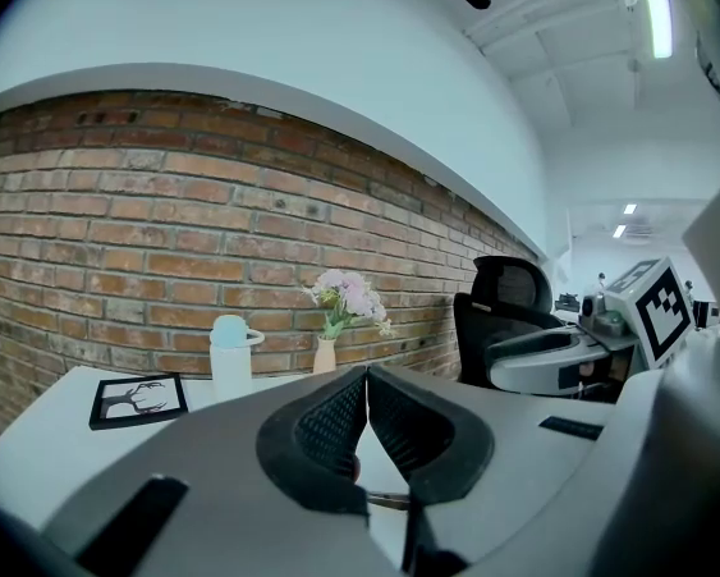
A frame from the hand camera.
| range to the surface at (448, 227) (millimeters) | 748 |
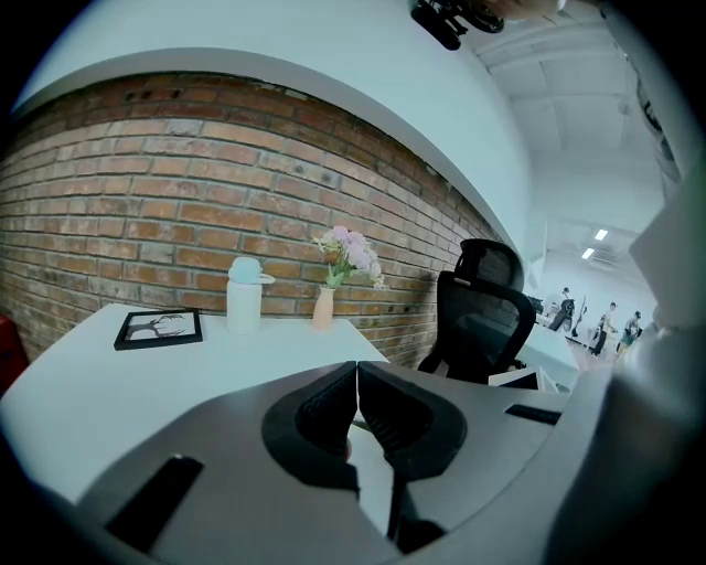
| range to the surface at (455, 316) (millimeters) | 654 |
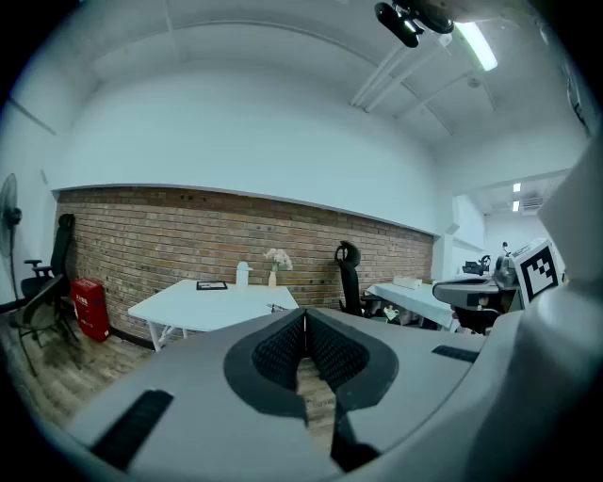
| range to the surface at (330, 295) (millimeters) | 1203 |
